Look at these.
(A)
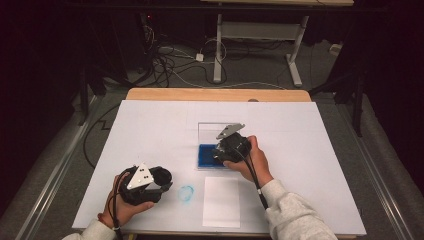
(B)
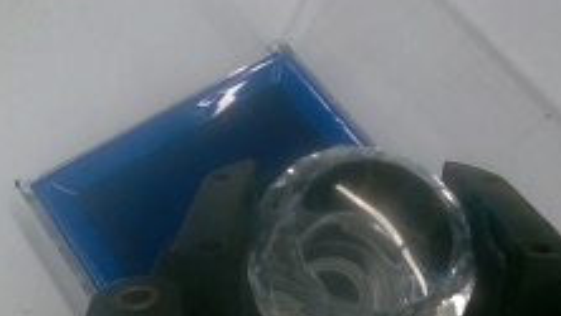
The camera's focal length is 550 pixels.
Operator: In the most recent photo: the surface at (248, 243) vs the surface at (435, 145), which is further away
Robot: surface at (435, 145)
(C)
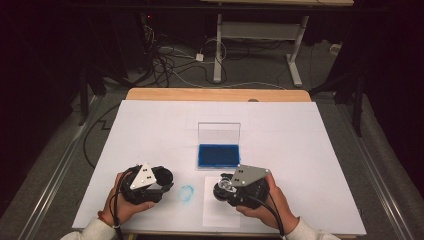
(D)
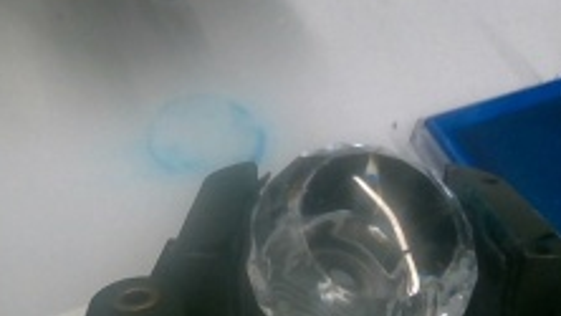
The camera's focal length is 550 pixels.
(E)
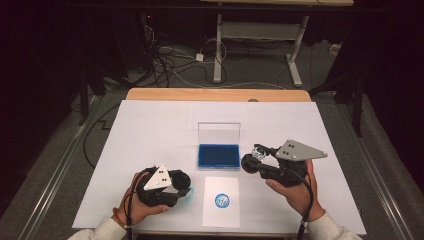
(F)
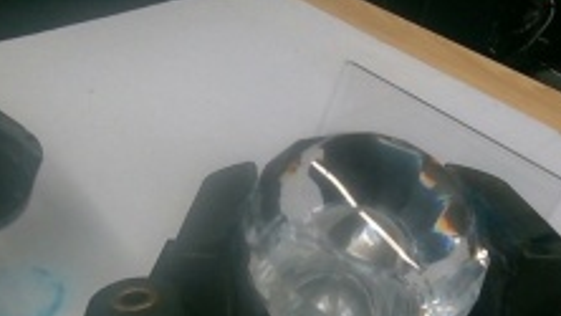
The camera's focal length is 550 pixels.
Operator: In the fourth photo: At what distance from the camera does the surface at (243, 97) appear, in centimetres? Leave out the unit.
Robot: 24.8
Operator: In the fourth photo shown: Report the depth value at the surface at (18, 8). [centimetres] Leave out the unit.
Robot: 26.8
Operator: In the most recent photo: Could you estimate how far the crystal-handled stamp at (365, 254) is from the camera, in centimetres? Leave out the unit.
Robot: 7.9
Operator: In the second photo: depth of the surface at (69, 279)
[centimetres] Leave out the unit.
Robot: 14.9
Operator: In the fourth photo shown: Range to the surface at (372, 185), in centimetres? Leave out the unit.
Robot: 8.9
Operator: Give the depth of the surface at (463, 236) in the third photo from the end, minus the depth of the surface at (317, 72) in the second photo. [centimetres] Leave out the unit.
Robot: -10.5
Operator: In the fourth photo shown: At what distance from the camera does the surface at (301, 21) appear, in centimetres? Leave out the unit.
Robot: 28.2
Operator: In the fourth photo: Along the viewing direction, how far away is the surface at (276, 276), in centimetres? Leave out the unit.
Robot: 8.4
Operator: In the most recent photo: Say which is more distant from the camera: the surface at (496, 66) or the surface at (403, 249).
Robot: surface at (496, 66)
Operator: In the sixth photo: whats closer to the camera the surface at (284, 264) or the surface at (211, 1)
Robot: surface at (284, 264)
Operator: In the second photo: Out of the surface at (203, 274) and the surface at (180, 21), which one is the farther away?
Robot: surface at (180, 21)
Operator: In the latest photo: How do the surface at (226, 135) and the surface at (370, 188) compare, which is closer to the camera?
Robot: surface at (370, 188)
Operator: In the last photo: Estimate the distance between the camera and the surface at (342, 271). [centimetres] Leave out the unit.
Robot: 7.8
